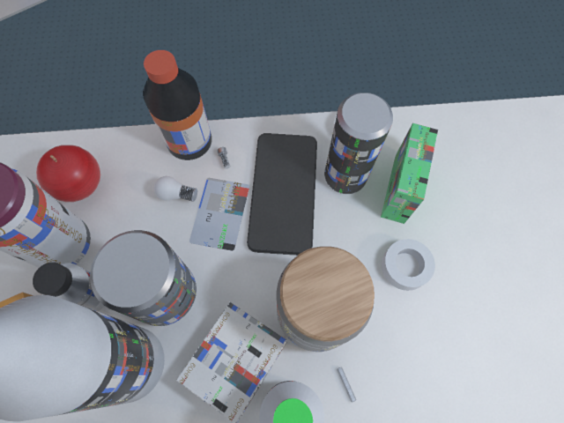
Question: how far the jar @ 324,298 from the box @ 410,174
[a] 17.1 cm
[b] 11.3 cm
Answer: a

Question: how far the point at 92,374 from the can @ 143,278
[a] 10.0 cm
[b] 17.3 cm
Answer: a

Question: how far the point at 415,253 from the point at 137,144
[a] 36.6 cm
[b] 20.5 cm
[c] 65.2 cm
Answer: a

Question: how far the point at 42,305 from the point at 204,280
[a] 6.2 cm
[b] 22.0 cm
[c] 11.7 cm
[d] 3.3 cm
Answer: b

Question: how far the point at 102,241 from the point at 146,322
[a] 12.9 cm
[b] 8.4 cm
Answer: a

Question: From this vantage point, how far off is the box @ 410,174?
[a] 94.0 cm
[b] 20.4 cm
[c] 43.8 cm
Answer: c

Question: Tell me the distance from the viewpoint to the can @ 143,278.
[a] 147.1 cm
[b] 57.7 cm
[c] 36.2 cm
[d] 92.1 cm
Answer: c

